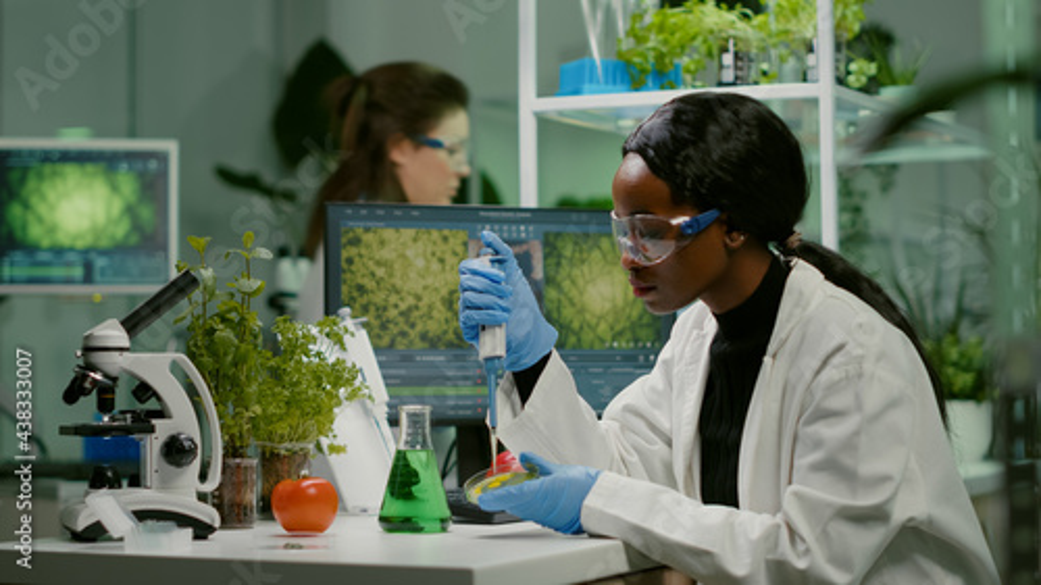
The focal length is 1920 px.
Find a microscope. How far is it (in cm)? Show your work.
Pixel: (146, 425)
Opposite edges: (136, 309), (157, 519)
Apparent size = sqrt((157 - 136)^2 + (519 - 309)^2) = 211 px
True size ≈ 23.3 cm
Distance from the camera = focal length * true size / apparent size = 1920 * 23.3 / 211 = 212.0 cm
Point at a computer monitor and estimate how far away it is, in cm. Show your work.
Pixel: (425, 296)
Opposite edges: (325, 275), (671, 321)
Apparent size = sqrt((671 - 325)^2 + (321 - 275)^2) = 349 px
True size ≈ 46.2 cm
Distance from the camera = focal length * true size / apparent size = 1920 * 46.2 / 349 = 254.2 cm
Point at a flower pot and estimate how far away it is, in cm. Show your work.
Pixel: (236, 494)
Opposite edges: (234, 527), (238, 459)
Apparent size = sqrt((238 - 234)^2 + (527 - 459)^2) = 68 px
True size ≈ 7.9 cm
Distance from the camera = focal length * true size / apparent size = 1920 * 7.9 / 68 = 223.1 cm
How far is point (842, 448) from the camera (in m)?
2.032
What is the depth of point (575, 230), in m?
2.649
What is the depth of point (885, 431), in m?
2.042
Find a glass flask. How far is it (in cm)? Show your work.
Pixel: (415, 479)
Opposite edges: (415, 404), (415, 531)
Apparent size = 531 - 404 = 127 px
True size ≈ 14.1 cm
Distance from the camera = focal length * true size / apparent size = 1920 * 14.1 / 127 = 213.2 cm
